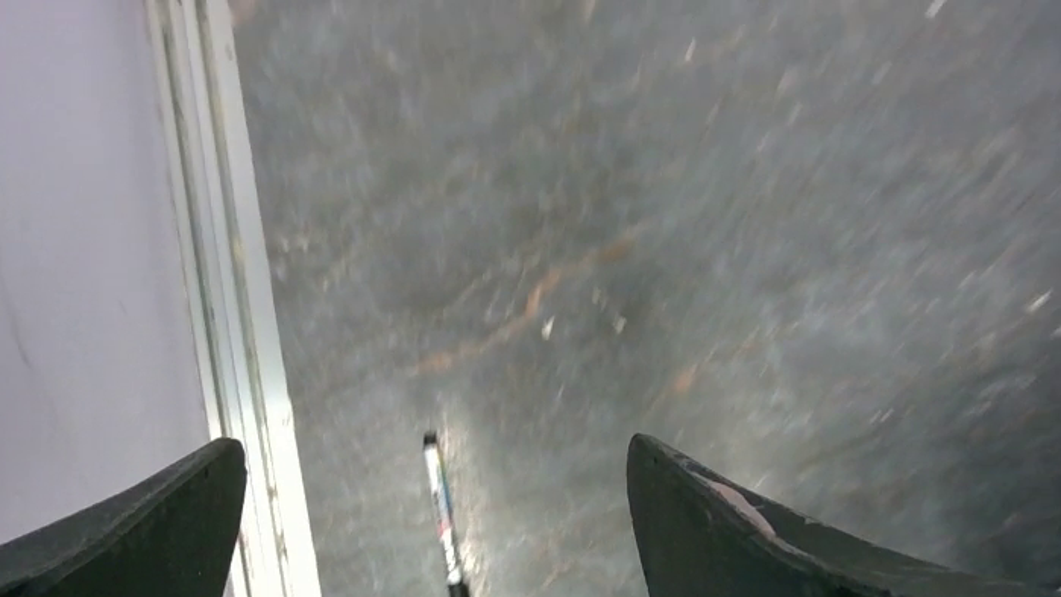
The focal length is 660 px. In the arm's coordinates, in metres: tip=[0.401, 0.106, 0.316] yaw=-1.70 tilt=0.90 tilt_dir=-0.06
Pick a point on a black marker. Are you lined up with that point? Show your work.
Black marker: pixel (447, 536)
Spot straight below the gripper: (477, 401)
Offset right in the picture ≈ -0.022 m
Offset up in the picture ≈ -0.094 m
Picture right, in the arm's axes = (cos(yaw), sin(yaw)) = (cos(-1.70), sin(-1.70)) = (-0.129, -0.992)
Picture up, in the arm's axes = (-sin(yaw), cos(yaw)) = (0.992, -0.129)
Move = offset right · picture right + offset up · picture up = -0.022 · (-0.129, -0.992) + (-0.094) · (0.992, -0.129) = (-0.090, 0.034) m
New position = tip + move = (0.401, 0.106) + (-0.090, 0.034) = (0.311, 0.140) m
Length of the move = √((-0.090)² + 0.034²) = 0.096 m
Lined up (within 0.02 m)? 0.096 ≥ 0.02, so no
